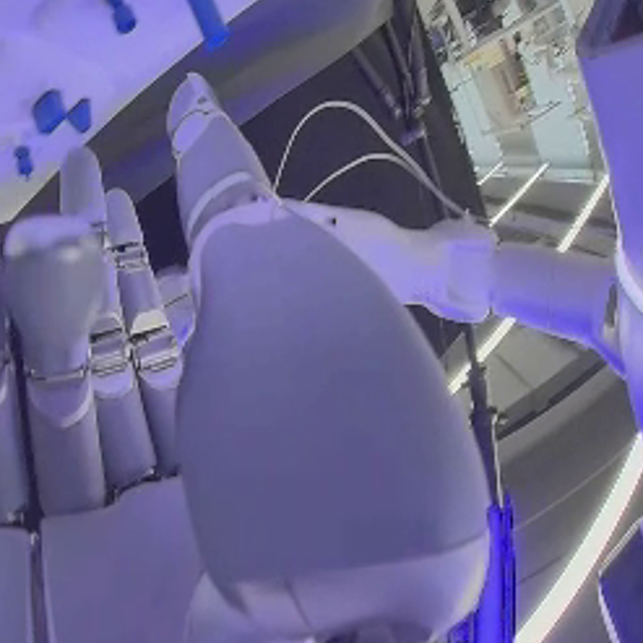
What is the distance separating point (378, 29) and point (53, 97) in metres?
0.724

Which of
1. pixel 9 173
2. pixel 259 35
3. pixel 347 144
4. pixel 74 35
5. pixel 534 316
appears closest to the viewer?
pixel 74 35

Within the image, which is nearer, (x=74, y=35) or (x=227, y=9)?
(x=74, y=35)

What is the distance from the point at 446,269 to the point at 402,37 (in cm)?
44.7

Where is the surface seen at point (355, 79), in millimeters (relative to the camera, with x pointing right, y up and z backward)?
(88, 396, -673)

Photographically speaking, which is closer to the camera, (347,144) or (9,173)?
(9,173)

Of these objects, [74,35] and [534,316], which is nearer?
[74,35]

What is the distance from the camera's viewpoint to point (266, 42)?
1.169ft

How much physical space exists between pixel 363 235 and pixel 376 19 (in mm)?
382

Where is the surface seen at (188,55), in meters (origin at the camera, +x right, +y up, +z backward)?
(-0.112, 0.193, -0.265)

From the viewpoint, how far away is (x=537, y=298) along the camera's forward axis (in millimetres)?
426

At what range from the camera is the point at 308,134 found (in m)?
0.695

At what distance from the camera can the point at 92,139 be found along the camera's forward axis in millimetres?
286

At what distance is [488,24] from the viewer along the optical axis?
9.050 feet

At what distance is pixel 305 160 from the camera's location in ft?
2.320

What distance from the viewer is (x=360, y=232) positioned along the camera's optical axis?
0.403m

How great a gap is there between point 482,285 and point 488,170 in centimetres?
450.2

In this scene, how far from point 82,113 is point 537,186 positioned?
5.013m

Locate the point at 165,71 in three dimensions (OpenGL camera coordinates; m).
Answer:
(-0.135, 0.184, -0.265)

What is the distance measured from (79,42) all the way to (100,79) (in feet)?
0.182

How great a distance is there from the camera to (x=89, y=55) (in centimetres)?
16.3

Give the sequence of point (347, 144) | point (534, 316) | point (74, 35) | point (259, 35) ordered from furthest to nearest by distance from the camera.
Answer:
1. point (347, 144)
2. point (534, 316)
3. point (259, 35)
4. point (74, 35)

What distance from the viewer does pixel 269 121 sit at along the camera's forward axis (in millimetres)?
685
